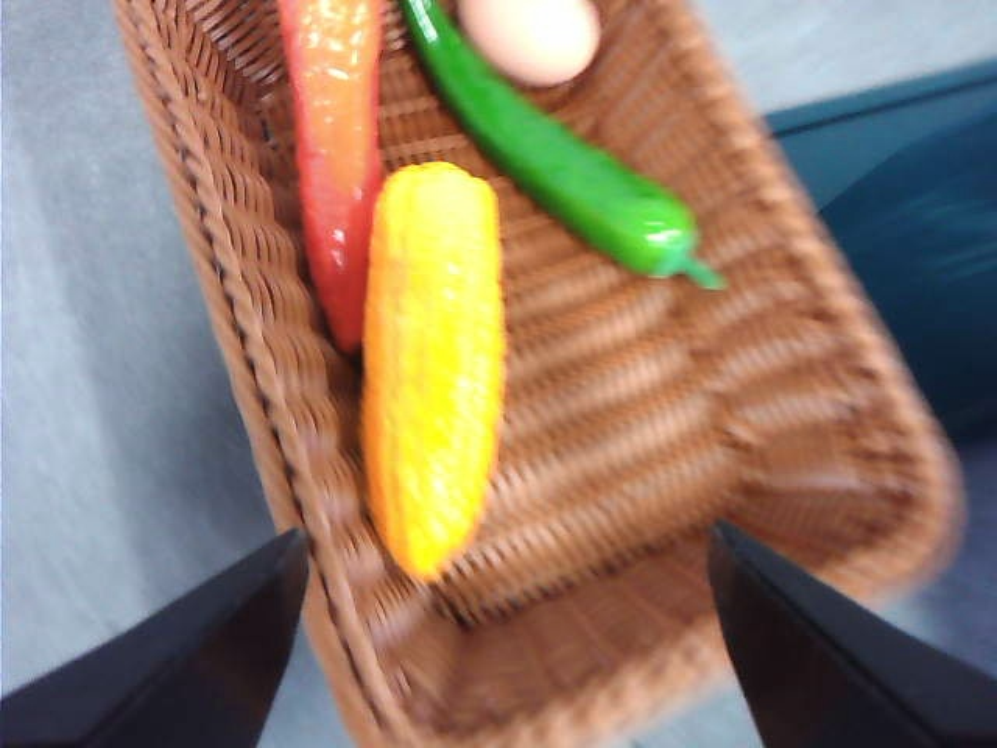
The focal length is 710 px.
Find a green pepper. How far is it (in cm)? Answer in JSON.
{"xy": [546, 148], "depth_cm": 27.4}
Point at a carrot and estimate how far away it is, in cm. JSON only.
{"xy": [331, 141], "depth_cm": 24.8}
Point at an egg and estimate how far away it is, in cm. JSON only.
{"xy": [530, 35], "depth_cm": 27.9}
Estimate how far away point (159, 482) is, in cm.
25.7
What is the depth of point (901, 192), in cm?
32.9
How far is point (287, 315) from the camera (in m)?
0.23
